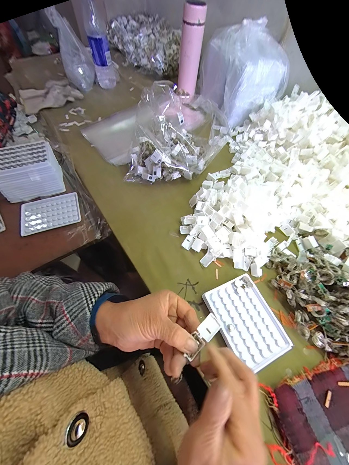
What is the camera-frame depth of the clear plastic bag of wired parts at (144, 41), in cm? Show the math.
Edges: (107, 39), (180, 39)
Physical size parallel to the image plane ≈ 30.6 cm
Size in the image = 180 - 107 = 73 px
Focal length ≈ 170 px
Distance = focal length · physical size / size in the image = 170 · 30.6 / 73 = 71.3 cm
